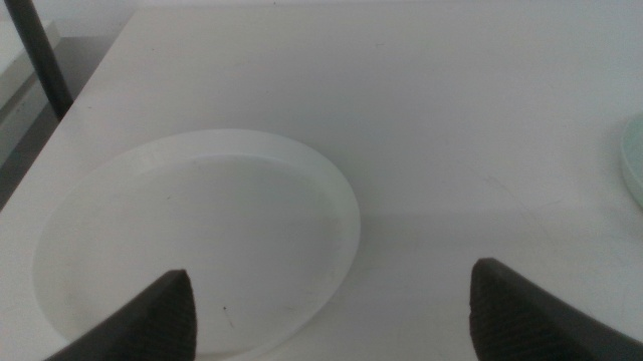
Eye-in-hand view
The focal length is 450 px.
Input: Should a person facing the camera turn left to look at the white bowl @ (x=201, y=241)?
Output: no
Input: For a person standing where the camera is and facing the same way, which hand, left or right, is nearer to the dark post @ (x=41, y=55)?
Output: left
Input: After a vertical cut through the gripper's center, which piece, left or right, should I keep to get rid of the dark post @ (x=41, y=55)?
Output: right
